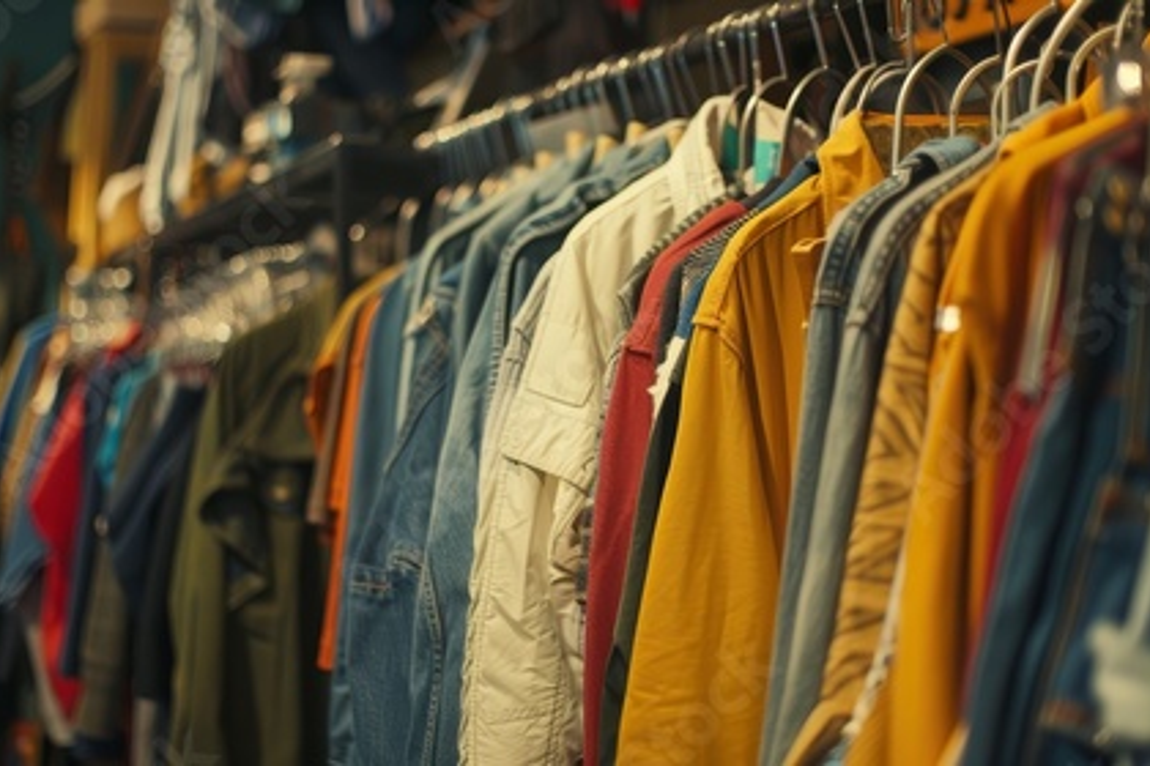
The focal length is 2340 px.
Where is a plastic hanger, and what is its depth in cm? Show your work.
Position in the image: (910, 91)
Opposite edges: (891, 170), (954, 47)
Span in the image = sqrt((954 - 891)**2 + (170 - 47)**2) = 138 px
Actual span ~ 11.0 cm
Distance from the camera = focal length * actual span / span in the image = 2340 * 11.0 / 138 = 186.5 cm
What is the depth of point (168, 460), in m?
2.757
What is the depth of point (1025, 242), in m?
1.575
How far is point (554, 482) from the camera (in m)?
2.034
